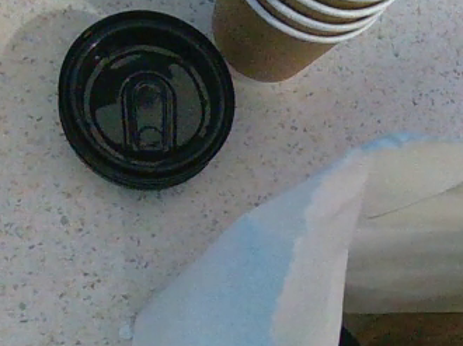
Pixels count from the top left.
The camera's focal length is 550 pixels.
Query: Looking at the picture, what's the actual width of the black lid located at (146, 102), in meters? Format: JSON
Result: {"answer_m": 0.090}
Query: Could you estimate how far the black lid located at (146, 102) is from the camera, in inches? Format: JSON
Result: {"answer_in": 11.8}
